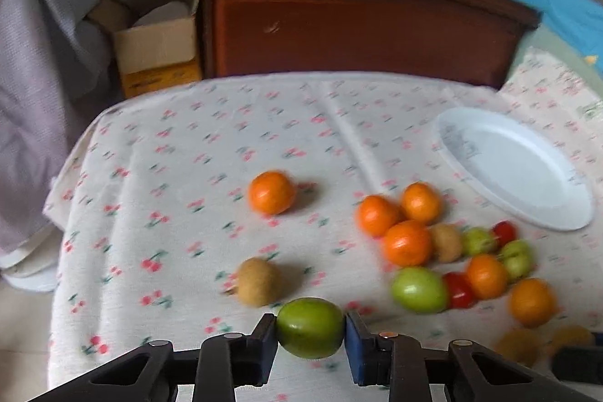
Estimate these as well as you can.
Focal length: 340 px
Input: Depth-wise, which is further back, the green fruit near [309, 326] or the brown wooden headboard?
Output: The brown wooden headboard
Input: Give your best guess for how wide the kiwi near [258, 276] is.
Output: Approx. 2.3 cm
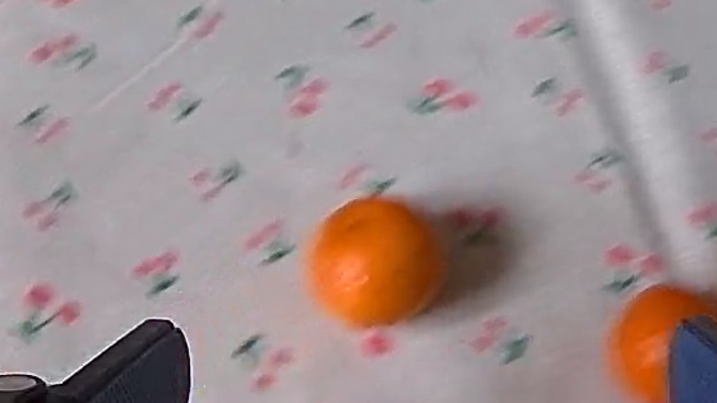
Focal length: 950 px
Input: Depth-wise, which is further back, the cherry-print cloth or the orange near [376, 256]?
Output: The cherry-print cloth
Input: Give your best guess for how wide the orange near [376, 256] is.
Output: Approx. 3.3 cm
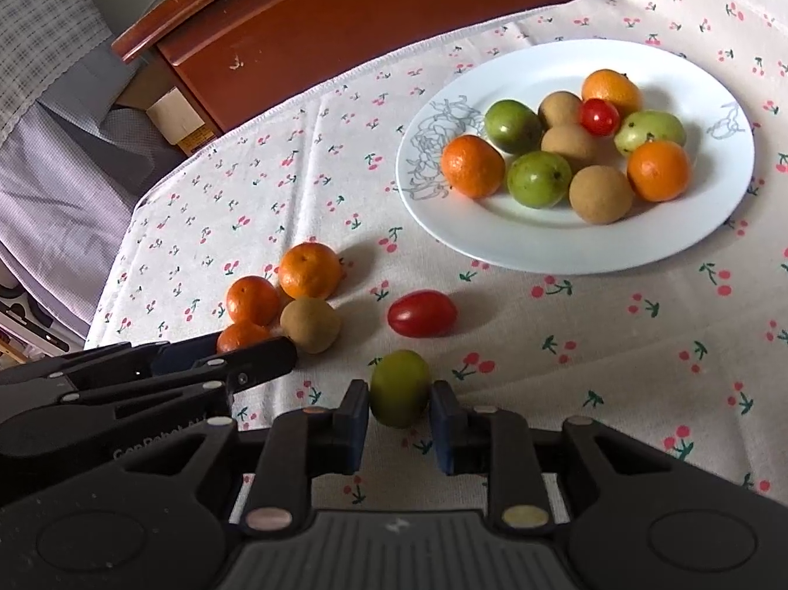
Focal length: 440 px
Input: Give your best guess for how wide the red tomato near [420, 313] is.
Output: Approx. 2.0 cm
